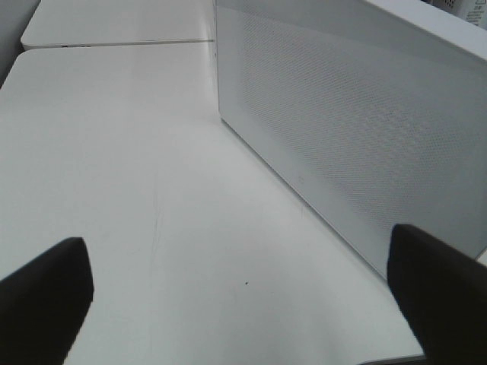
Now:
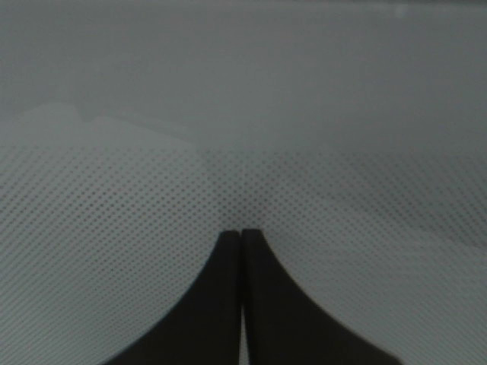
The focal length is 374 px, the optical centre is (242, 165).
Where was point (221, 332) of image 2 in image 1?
on the gripper
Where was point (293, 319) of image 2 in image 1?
on the gripper
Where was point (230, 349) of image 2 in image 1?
on the gripper
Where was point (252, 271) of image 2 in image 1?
on the gripper
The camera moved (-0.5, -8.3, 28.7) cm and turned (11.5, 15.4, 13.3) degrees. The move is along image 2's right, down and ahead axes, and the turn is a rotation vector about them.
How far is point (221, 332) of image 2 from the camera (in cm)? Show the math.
Same point in image 1: it moves with the camera, so can't triangulate
Depth by eye ≈ 6.7 cm
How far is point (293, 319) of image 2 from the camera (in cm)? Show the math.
Same point in image 1: it moves with the camera, so can't triangulate
Depth by eye ≈ 7.1 cm
